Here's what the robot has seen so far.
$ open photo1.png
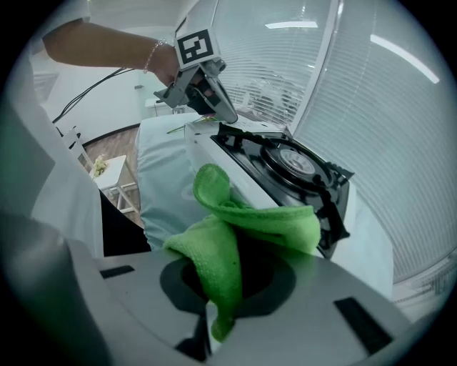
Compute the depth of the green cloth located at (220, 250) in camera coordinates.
~7.4 centimetres

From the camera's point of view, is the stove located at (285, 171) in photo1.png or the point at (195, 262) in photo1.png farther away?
the stove located at (285, 171) in photo1.png

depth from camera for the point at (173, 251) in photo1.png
~7.1 centimetres

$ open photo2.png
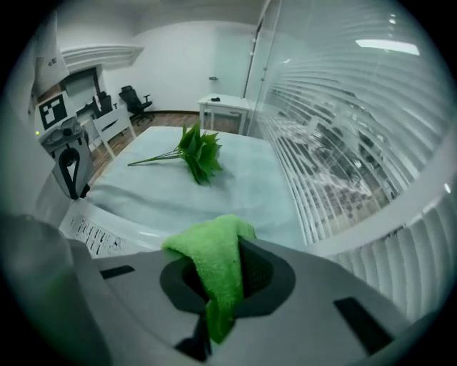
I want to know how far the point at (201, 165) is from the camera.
~25.7 centimetres

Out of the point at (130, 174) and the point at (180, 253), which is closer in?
the point at (180, 253)

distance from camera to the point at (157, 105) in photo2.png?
~249.9 centimetres

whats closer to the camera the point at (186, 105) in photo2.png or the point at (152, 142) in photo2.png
the point at (152, 142) in photo2.png

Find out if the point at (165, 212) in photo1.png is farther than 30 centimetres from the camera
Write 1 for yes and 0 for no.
0

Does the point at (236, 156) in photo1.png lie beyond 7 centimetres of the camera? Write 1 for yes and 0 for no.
1

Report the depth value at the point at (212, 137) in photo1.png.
~16.4 centimetres

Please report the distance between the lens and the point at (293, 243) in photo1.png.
~6.8 centimetres

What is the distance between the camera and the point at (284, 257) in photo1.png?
~6.2 centimetres

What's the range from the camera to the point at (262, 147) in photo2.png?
~43.3 centimetres

